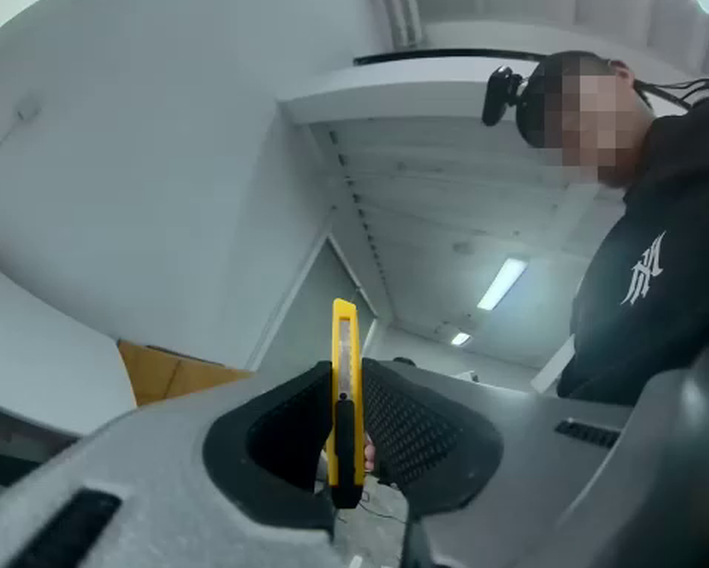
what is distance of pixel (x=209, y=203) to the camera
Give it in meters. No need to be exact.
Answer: 1.08 meters
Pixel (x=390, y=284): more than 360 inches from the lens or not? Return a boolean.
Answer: false
